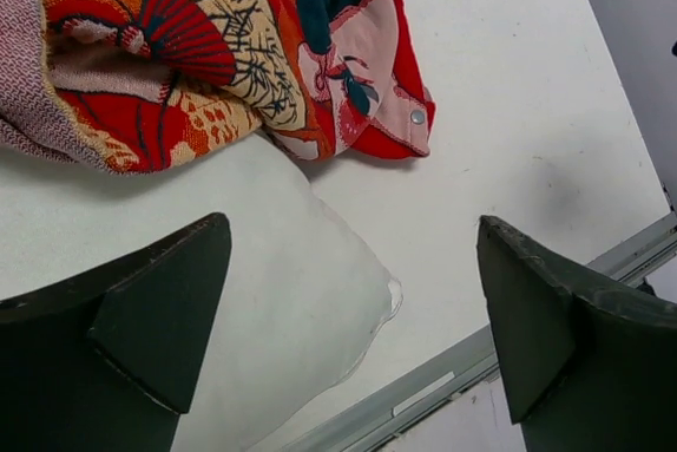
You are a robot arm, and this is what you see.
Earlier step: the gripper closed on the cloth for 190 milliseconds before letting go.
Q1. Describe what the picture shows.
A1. Two dark gripper fingers reach over a white surface holding a crumpled, colorful patterned cloth and a smooth pale sheet-like item, with a grey rail running along the surface's edge.

Q2. From the tips of the fingers, how far forward along the approach axis is the spot at x=265, y=276?
A2. 1.0 in.

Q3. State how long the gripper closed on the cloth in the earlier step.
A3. The gripper closed on the cloth for 190 milliseconds.

Q4. In this picture, the spot at x=265, y=276 is left of the gripper or right?
A4. Left.

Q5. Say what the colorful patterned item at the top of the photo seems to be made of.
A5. Woven fabric

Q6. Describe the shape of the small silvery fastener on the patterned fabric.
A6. It is small and round.

